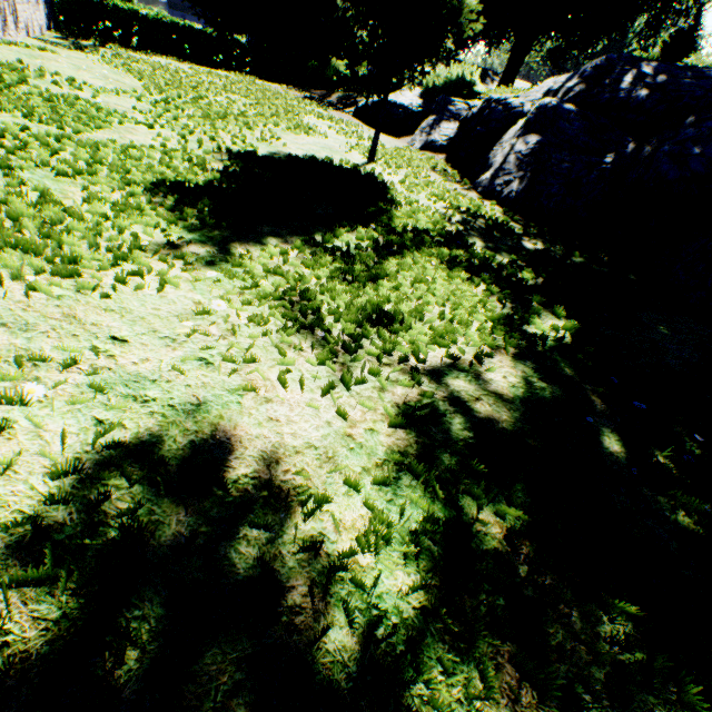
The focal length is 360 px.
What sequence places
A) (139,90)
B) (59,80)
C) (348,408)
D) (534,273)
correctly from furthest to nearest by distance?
(139,90)
(59,80)
(534,273)
(348,408)

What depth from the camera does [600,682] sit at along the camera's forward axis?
1245 mm

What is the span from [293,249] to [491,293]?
6.54 ft

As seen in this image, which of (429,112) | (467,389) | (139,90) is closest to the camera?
(467,389)

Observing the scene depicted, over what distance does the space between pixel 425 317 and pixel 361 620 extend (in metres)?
2.19

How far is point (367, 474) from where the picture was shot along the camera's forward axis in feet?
5.49

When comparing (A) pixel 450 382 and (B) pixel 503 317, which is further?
(B) pixel 503 317

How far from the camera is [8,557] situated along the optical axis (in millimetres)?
1076

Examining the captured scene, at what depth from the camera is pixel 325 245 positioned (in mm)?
3426

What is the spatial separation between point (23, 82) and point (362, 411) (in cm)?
681

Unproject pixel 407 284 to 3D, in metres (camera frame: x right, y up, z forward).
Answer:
(0.47, 0.65, 3.22)

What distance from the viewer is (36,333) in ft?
5.61

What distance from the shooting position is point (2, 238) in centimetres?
201

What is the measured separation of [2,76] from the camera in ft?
15.9

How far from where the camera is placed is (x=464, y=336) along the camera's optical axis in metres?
2.85

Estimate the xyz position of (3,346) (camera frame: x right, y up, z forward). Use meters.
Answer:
(-1.58, 0.04, 1.59)

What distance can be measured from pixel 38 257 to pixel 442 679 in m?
2.88

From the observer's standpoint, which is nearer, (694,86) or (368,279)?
(368,279)

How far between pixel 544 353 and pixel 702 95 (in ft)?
25.5

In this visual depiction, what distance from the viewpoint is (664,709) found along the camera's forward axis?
4.03ft

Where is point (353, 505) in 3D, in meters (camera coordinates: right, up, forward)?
(-0.01, -0.65, 1.54)

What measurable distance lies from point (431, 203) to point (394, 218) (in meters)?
1.78

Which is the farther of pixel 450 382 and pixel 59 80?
pixel 59 80
